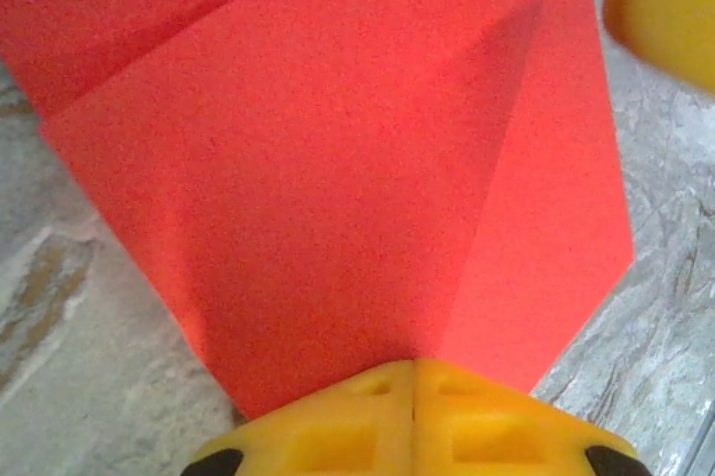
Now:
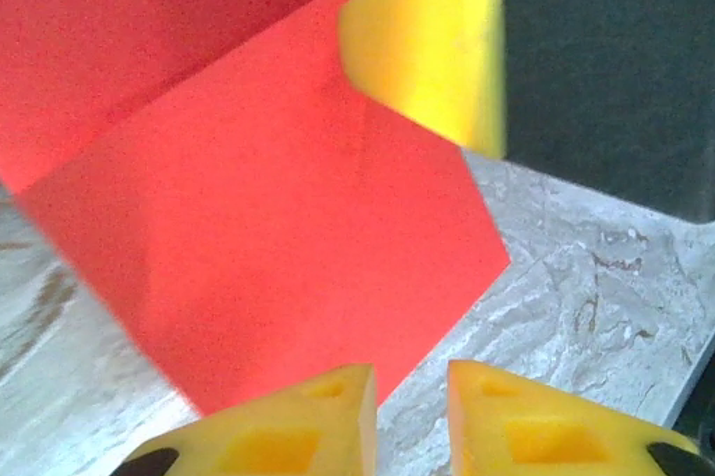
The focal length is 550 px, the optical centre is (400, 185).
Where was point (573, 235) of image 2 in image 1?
[687, 179]
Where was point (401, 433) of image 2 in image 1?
hidden
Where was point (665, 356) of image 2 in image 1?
out of view
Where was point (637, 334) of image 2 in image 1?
out of view
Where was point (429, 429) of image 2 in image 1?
hidden
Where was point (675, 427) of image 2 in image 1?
out of view
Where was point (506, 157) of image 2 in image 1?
moved
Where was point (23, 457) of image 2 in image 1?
out of view
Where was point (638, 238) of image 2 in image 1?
out of view
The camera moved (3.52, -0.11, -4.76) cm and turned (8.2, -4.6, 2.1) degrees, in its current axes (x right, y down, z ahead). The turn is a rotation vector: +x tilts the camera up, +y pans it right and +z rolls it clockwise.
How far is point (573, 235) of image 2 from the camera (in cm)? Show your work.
Match in image 1: (687, 179)
Lens distortion: small
Corrected for the turn = (687, 179) rotated by (-8.2, 4.6, -2.1) degrees = (749, 248)
Parallax in x = 749 - 573 = 176 px
Pixels from centre = 749 - 400 = 349 px
Depth = (focal length × move right - pixels from centre × move ahead) / parallax = (550 × 3.52 - 349 × (-4.76)) / 176 = (1936 - (-1661.24)) / 176 = 3597.24 / 176 = 20.4 cm
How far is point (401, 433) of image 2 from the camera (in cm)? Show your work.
Match in image 1: hidden, so can't triangulate
Estimated depth ≈ 15.7 cm
